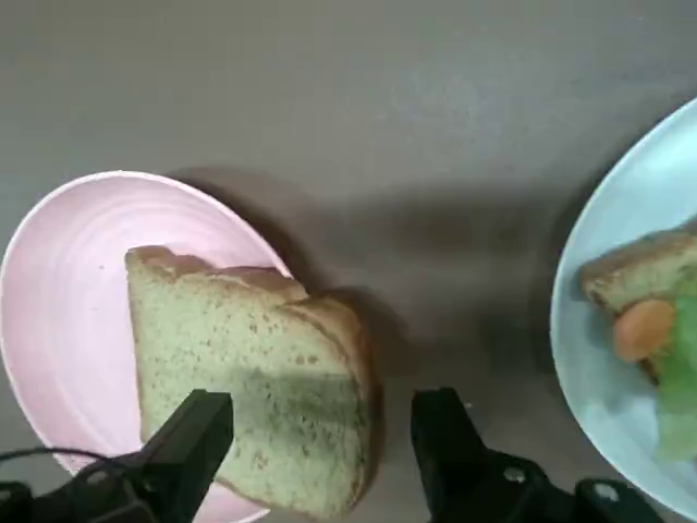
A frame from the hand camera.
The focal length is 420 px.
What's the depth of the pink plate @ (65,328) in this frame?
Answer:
Roughly 25.2 centimetres.
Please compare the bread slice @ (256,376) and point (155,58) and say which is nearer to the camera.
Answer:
The bread slice @ (256,376), it seems.
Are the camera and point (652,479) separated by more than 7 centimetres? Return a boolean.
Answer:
true
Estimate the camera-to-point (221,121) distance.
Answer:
Maybe 21.0 centimetres.
